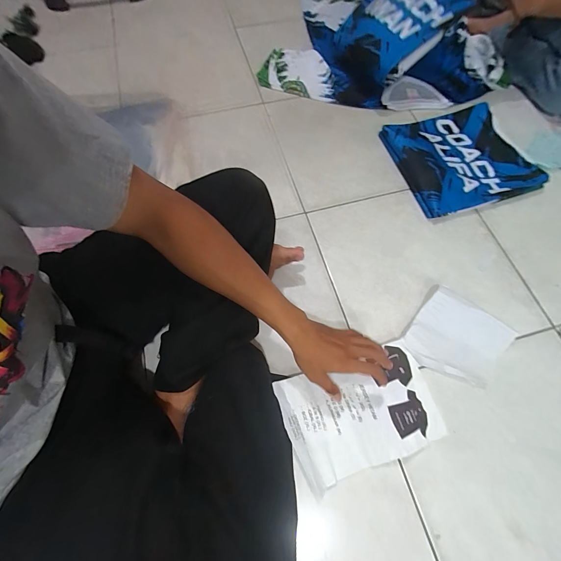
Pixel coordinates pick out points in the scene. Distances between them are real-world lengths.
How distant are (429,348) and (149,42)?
4.142 feet

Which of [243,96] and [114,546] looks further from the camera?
[243,96]

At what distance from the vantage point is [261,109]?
85.1 cm

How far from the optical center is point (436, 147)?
0.740 metres

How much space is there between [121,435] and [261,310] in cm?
23.1

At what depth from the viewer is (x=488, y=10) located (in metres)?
0.902

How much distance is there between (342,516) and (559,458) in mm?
378

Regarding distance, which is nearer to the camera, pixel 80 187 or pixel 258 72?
pixel 80 187

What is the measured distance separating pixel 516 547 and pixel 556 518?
83 mm

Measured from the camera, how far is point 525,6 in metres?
0.656

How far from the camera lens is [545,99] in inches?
30.15

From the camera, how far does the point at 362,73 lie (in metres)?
0.834

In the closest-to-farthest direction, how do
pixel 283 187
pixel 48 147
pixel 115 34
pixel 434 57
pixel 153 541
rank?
pixel 48 147 → pixel 153 541 → pixel 283 187 → pixel 434 57 → pixel 115 34

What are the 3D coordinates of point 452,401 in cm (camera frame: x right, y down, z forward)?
(31.1, 21.9, 52.7)

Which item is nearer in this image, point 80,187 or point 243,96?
point 80,187

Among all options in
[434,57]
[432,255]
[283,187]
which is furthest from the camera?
[434,57]

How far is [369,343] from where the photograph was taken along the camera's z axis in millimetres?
474

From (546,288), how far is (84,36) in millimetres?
1610

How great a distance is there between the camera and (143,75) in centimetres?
99.9

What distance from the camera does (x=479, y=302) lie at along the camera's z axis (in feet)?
1.935

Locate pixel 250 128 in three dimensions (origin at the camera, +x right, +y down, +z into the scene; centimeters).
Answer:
(-8.4, -42.8, 82.2)

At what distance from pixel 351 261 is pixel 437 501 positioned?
44.6 centimetres

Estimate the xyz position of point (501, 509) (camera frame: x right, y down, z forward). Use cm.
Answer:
(35.2, 36.3, 46.3)
